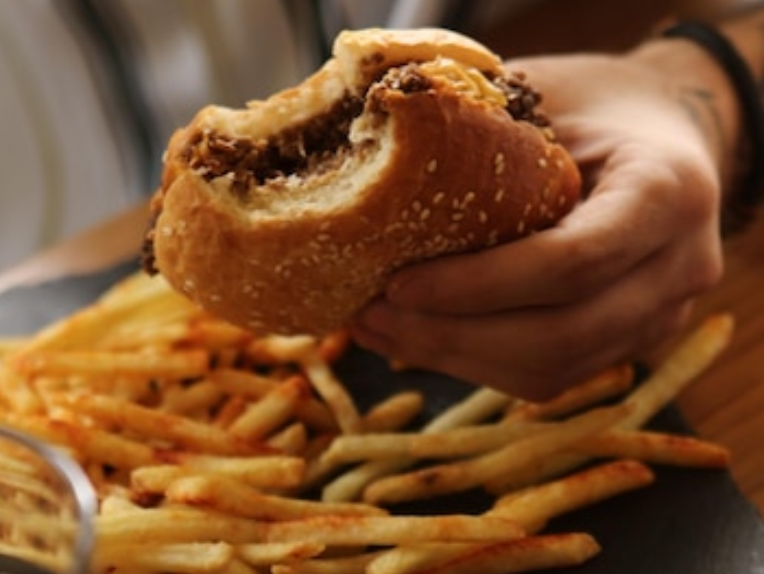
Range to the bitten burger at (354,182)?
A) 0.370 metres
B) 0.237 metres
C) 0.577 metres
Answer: C
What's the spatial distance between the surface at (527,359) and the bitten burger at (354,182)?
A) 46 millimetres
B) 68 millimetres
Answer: B
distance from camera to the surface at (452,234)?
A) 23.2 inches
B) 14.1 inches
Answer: A
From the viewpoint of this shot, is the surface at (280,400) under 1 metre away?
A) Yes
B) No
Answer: A
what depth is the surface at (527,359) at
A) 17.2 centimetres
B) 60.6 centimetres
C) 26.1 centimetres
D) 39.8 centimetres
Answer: B
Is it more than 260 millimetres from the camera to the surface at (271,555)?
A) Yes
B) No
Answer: A
